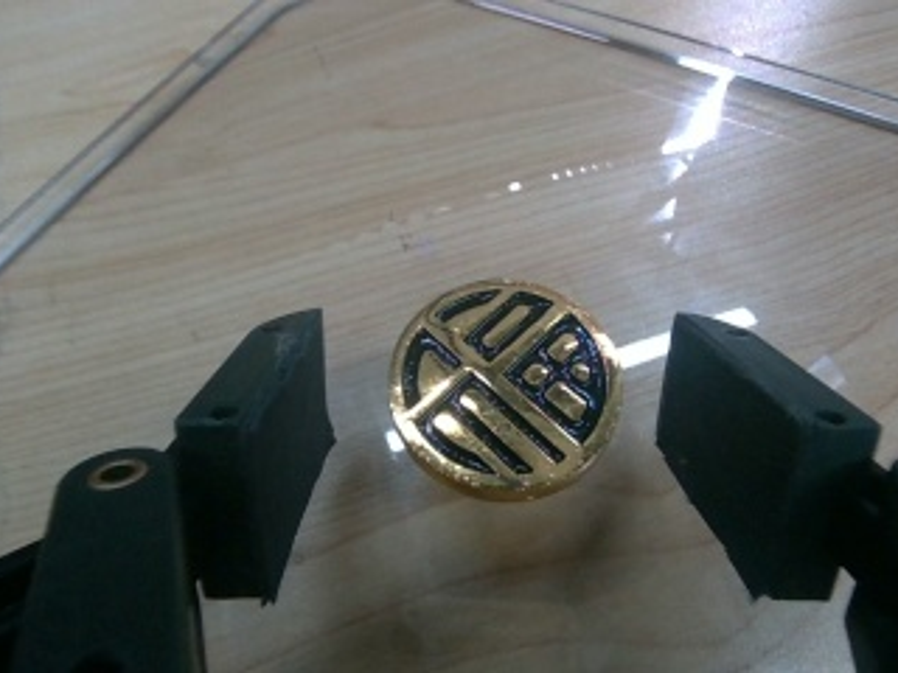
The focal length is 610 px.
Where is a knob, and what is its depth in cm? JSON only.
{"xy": [500, 388], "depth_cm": 8.6}
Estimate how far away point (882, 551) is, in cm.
6.3
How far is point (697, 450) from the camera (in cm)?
8.7
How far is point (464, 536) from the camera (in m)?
0.11
